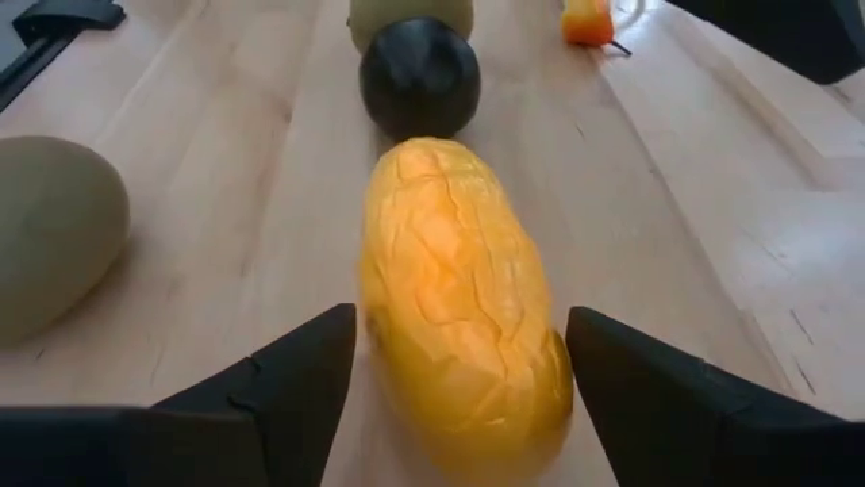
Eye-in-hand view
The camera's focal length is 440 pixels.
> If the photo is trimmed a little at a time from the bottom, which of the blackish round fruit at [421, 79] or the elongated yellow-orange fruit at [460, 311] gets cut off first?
The elongated yellow-orange fruit
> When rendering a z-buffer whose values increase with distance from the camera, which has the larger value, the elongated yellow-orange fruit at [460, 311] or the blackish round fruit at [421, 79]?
The blackish round fruit
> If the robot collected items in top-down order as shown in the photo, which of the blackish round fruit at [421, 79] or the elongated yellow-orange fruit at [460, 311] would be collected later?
The elongated yellow-orange fruit
